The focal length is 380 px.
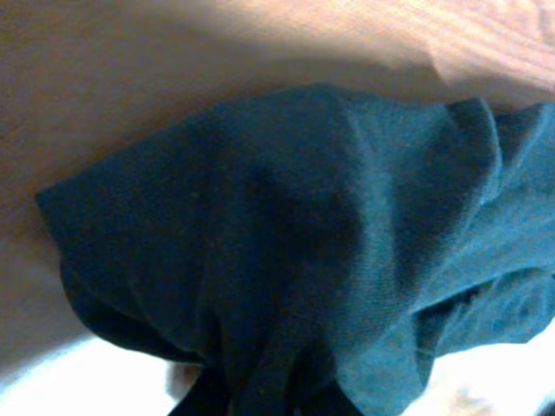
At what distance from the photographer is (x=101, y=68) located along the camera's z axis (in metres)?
0.073

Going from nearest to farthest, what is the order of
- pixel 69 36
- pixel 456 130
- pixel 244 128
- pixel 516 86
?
pixel 69 36
pixel 244 128
pixel 456 130
pixel 516 86

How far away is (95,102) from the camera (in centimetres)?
7.4

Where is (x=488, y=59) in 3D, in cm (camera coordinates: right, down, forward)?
(9.2, -6.5, 16.9)

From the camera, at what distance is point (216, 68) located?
8.9 cm

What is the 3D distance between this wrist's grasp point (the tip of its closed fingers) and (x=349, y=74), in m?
0.084

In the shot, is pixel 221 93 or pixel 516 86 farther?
pixel 516 86

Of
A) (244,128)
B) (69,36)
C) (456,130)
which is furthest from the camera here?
(456,130)

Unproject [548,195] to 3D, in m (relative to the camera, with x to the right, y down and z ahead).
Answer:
(0.121, -0.005, 0.173)

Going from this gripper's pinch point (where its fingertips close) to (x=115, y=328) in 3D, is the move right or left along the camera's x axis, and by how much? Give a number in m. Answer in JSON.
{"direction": "left", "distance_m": 0.031}

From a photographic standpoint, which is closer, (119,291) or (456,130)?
(119,291)

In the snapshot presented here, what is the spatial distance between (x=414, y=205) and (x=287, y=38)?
5.9cm

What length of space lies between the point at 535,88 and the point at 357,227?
18.3 cm

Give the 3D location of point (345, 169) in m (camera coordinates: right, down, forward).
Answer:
(0.017, -0.010, 0.094)

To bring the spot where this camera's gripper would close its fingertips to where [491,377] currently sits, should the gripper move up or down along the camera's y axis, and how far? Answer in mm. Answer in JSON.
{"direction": "down", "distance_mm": 97}

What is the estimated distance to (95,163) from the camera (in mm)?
77

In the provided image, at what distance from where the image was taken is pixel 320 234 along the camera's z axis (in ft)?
0.286

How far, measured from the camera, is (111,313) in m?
0.083

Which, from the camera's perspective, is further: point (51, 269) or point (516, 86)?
point (516, 86)

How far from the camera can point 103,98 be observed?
7.5cm

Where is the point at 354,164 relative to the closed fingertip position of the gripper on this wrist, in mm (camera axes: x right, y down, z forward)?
(26, -45, 1)

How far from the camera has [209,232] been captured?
0.084 meters

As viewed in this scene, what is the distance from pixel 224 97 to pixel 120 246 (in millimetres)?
43

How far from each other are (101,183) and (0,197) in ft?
0.059

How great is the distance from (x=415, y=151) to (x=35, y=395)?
0.122 metres

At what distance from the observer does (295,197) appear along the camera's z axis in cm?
8.8

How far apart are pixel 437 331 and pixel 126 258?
0.150 metres
